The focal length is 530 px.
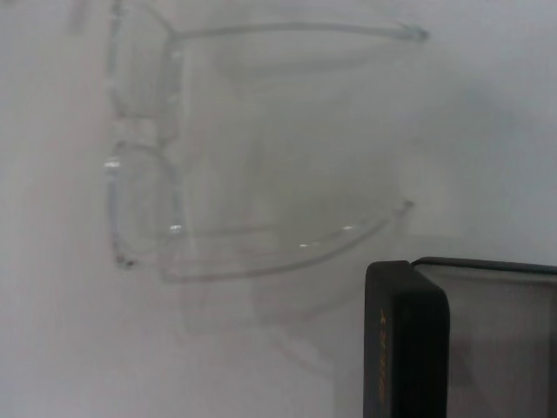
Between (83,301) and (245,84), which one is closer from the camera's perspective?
(245,84)

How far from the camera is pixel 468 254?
242mm

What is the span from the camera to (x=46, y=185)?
1.188 ft

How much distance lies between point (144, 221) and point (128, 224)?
0.01m

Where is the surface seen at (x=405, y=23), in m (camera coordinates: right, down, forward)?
(0.063, -0.089, 0.254)

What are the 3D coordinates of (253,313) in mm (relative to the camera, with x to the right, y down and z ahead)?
(-10, 56, 292)

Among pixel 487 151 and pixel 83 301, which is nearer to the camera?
pixel 487 151

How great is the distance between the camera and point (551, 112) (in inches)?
8.93

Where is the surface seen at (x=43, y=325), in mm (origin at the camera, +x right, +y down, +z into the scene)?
(-156, 78, 365)

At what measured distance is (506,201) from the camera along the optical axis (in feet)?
0.77

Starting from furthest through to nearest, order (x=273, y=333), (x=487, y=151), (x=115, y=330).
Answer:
(x=115, y=330) → (x=273, y=333) → (x=487, y=151)

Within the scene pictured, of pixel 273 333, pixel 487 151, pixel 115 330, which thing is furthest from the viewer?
pixel 115 330

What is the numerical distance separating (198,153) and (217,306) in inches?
3.50

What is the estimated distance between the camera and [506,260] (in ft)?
0.77

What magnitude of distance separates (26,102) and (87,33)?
0.07 metres

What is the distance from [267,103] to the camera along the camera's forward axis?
11.29 inches

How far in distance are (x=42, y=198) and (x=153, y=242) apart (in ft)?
0.32

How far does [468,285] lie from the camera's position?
243mm

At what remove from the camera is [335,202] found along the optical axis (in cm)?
27.0

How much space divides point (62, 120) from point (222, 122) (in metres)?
0.12

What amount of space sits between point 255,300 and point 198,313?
0.127 feet

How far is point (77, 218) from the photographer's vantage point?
13.76 inches

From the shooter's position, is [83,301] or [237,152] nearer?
[237,152]
